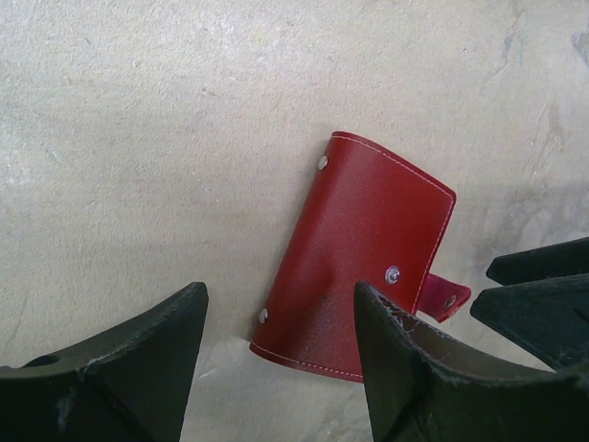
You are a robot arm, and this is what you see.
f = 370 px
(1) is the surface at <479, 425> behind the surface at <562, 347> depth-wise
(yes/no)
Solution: no
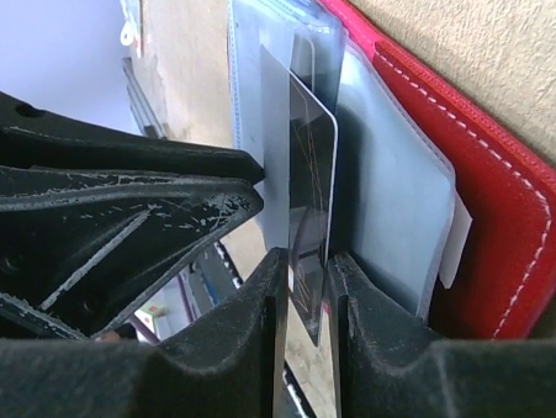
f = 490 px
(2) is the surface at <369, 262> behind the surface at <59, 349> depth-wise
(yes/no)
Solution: yes
